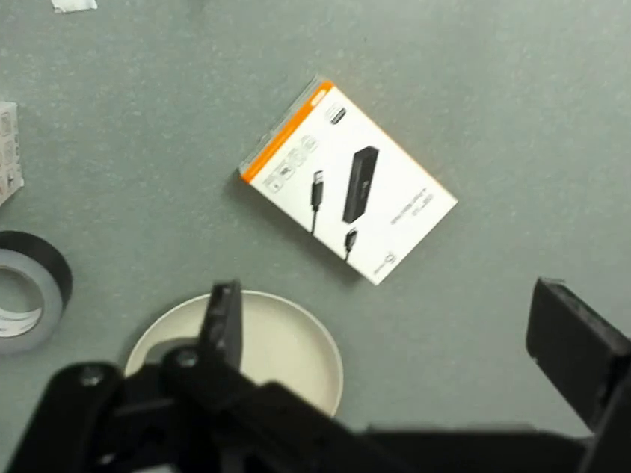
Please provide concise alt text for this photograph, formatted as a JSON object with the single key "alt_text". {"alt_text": "Overhead view of a white and orange product box, a roll of tape and a cream-coloured round dish on a grey-green surface, with black gripper parts in the foreground."}
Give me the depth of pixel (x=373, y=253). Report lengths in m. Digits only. 0.604
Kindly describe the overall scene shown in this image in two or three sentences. The photograph looks down on a speckled grey-green surface on which a white and orange box printed with pictures of a black device and cables lies at an angle. A roll of tape rests at the left edge, near part of another pale box, and a round cream-coloured dish sits towards the bottom. Dark gripper parts extend across the lower foreground, partly covering the dish.
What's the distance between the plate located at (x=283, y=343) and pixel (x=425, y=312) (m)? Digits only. 0.182
